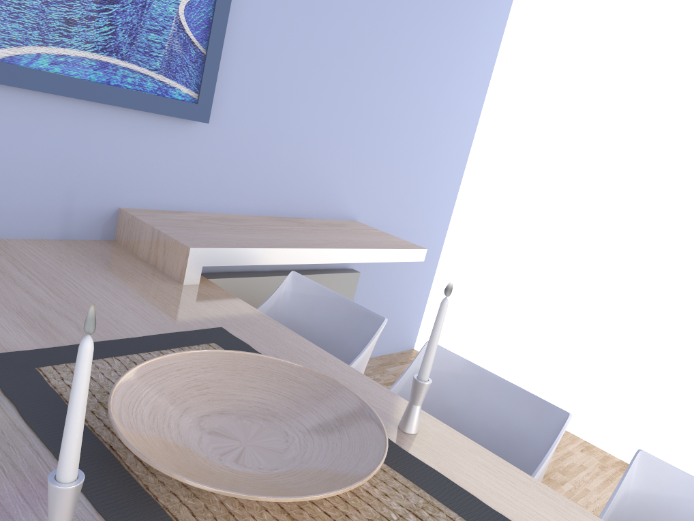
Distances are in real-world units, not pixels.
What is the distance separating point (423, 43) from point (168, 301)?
1998 mm

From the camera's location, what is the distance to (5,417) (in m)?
1.03

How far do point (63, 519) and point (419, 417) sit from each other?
768 mm

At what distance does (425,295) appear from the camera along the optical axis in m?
3.85

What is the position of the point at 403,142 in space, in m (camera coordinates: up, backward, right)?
(0.62, -3.19, 0.30)

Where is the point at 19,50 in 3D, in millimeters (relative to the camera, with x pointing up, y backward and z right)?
(591, -1703, -923)

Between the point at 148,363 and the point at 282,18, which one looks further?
the point at 282,18

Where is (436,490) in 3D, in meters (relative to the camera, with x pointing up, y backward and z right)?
(-0.43, -1.12, 0.17)

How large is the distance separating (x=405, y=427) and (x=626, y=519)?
1.77 ft

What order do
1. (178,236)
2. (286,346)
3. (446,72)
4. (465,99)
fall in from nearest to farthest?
(286,346), (178,236), (446,72), (465,99)

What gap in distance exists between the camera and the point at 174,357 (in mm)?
1215

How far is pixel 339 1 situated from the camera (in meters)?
2.56

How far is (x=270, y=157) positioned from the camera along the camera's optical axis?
257cm

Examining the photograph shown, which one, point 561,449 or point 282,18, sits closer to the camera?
point 282,18

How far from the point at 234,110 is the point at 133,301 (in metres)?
1.00

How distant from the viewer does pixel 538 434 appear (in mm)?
1503

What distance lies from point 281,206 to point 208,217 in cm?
44

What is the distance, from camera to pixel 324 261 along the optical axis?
234 centimetres

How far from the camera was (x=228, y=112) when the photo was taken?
2348 mm

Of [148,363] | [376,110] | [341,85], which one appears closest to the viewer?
[148,363]

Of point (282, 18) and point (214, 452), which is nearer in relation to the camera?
point (214, 452)

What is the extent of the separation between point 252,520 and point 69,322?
2.52 ft

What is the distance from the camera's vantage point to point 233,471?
1.00 meters
